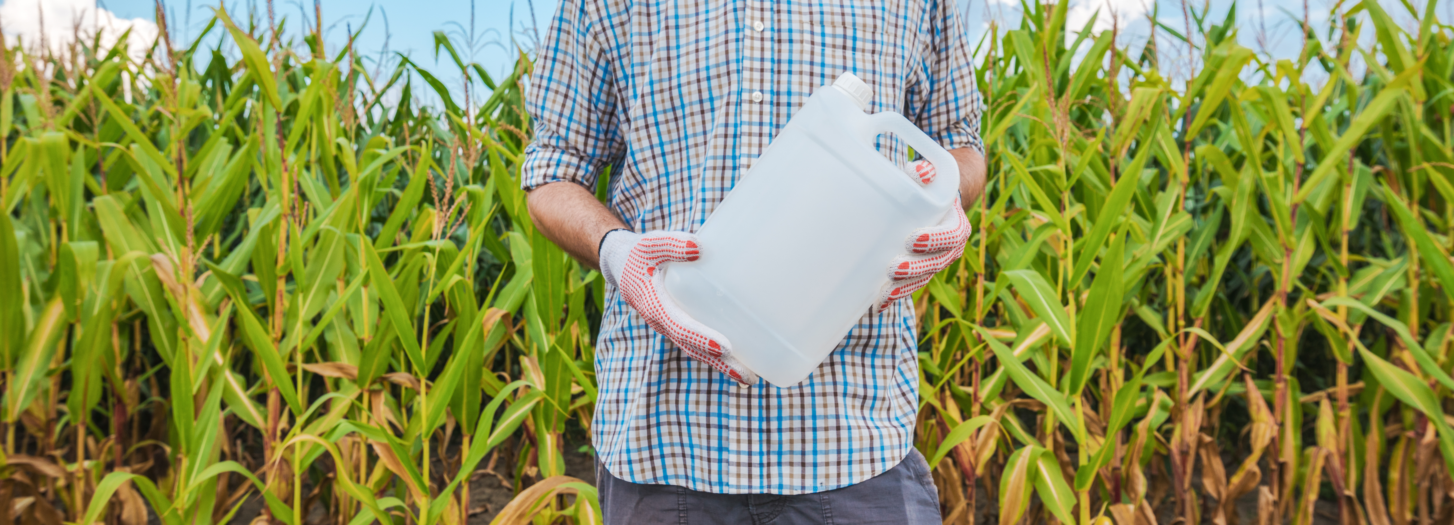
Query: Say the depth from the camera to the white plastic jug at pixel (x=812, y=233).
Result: 0.979 m
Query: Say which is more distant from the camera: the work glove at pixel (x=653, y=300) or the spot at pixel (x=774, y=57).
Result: the spot at pixel (x=774, y=57)
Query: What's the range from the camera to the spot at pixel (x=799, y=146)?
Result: 1.001 m
